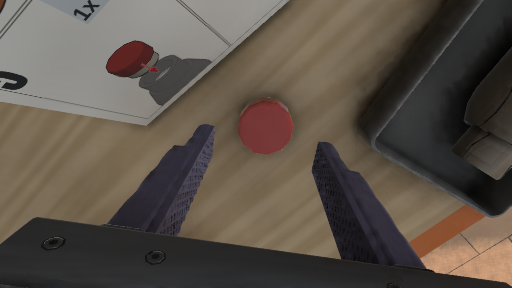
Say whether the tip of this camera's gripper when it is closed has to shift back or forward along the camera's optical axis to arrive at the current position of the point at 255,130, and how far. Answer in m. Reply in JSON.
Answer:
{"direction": "forward", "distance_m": 0.031}

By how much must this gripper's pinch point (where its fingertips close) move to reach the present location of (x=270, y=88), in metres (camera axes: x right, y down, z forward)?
(0.007, -0.054, 0.054)

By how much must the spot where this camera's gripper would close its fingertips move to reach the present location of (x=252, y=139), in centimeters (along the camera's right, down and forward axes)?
(-0.9, -0.7, 3.4)

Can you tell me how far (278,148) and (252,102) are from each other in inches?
1.75

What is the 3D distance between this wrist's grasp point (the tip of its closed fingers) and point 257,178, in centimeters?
9.3

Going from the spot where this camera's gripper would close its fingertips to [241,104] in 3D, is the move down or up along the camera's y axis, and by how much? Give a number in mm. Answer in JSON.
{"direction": "up", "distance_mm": 40}

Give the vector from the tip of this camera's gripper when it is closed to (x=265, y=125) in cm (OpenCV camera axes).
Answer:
(0.2, -1.9, 3.0)

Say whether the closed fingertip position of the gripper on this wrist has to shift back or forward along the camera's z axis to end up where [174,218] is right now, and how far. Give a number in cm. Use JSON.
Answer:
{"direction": "back", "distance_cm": 9.3}

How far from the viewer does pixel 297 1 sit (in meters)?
0.24

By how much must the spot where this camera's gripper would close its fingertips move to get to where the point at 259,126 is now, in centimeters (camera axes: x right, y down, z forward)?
(-0.3, -1.8, 3.0)

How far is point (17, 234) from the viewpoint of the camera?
6.9 cm

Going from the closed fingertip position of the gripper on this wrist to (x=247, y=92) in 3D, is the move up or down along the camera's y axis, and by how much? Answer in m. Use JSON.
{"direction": "up", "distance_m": 0.050}

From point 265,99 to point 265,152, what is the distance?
0.04 meters

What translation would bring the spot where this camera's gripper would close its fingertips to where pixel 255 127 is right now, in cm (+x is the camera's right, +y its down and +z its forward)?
(-0.6, -1.7, 3.0)

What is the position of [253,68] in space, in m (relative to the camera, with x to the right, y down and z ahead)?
(-0.002, -0.067, 0.257)

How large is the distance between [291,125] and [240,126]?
4.2 centimetres

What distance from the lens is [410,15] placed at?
0.780 feet

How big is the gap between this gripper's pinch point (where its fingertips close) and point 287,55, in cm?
9.4

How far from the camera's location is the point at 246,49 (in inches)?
9.89

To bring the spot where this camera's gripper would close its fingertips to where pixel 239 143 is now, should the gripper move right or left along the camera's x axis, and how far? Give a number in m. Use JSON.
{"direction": "left", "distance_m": 0.022}
